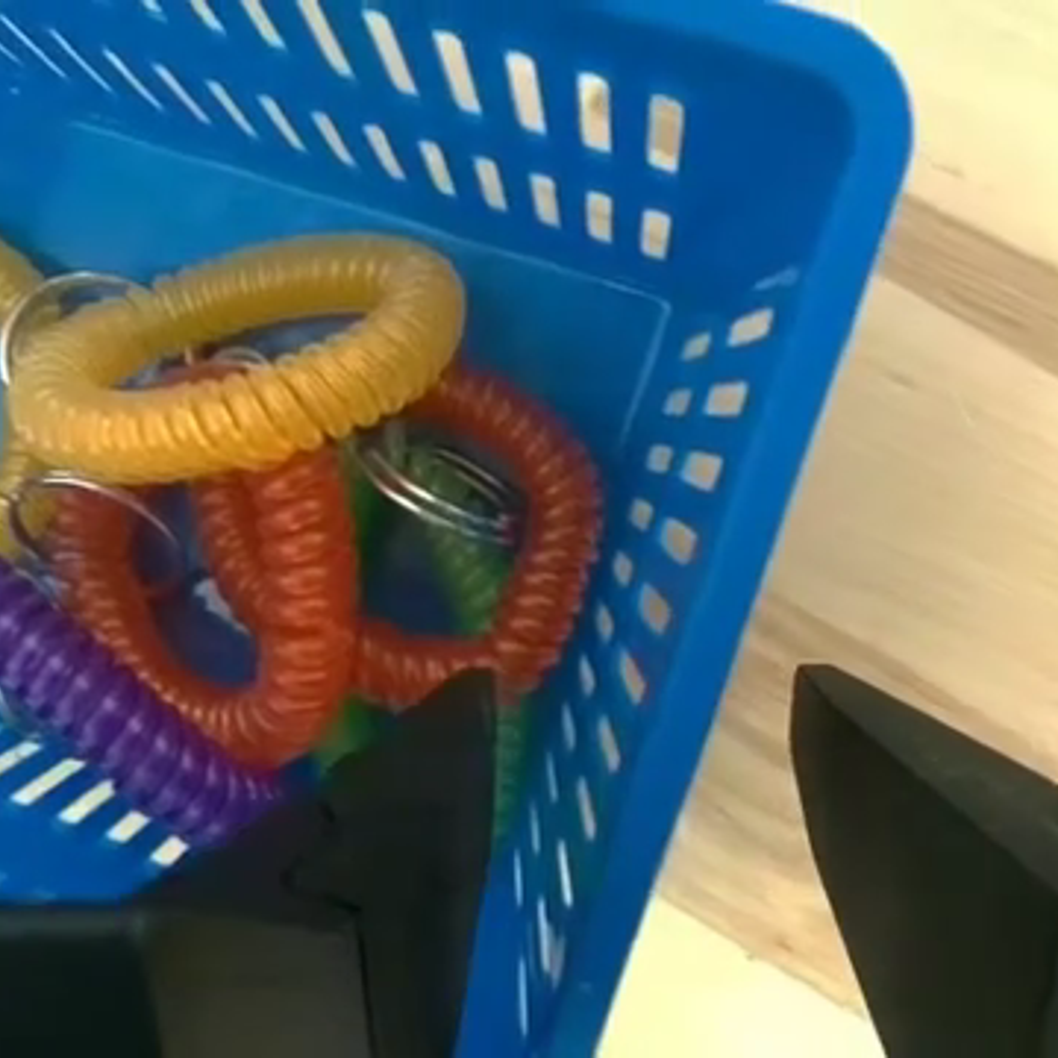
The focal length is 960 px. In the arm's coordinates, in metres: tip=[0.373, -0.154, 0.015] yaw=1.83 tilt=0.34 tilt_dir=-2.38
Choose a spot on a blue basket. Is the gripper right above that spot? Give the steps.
Blue basket: at (636, 151)
Spot straight below the gripper: (655, 704)
Gap right in the picture: about -0.001 m
Gap up in the picture: about 0.060 m
Picture right, in the arm's axes = (cos(yaw), sin(yaw)) = (cos(1.83), sin(1.83)) = (-0.256, 0.967)
Picture up, in the arm's axes = (-sin(yaw), cos(yaw)) = (-0.967, -0.256)
Move = gap right * picture right + gap up * picture up = -0.001 * (-0.256, 0.967) + 0.060 * (-0.967, -0.256) = (-0.058, -0.016) m
New position = tip + move = (0.373, -0.154) + (-0.058, -0.016) = (0.315, -0.170) m
Length of the move = sqrt((-0.058)^2 + (-0.016)^2) = 0.060 m
Lined up (within 0.02 m)? 0.060 >= 0.02, so no
